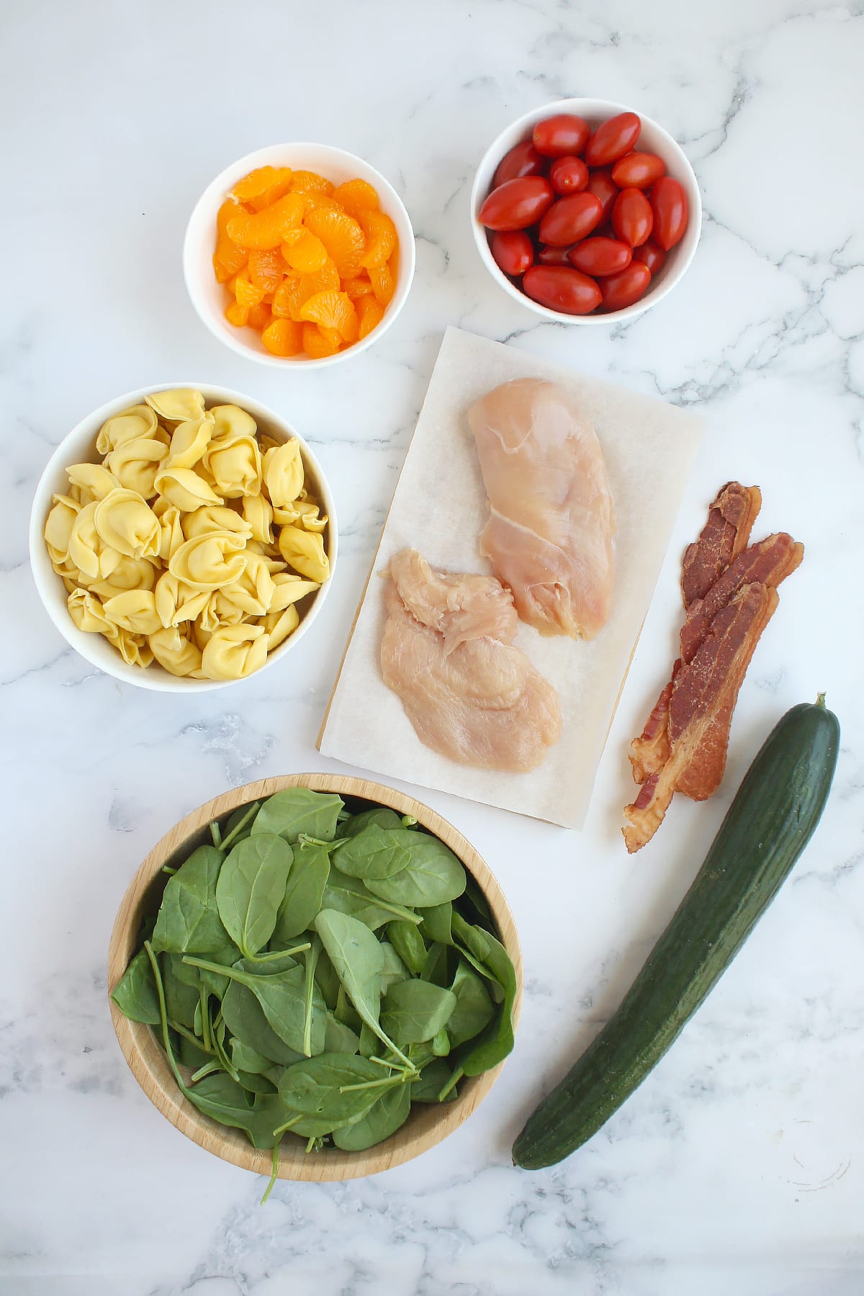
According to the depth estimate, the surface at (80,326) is 65.2 cm from the camera.
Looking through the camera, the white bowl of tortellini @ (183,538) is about 57.6 cm away.
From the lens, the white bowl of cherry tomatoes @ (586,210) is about 59.1 cm away.
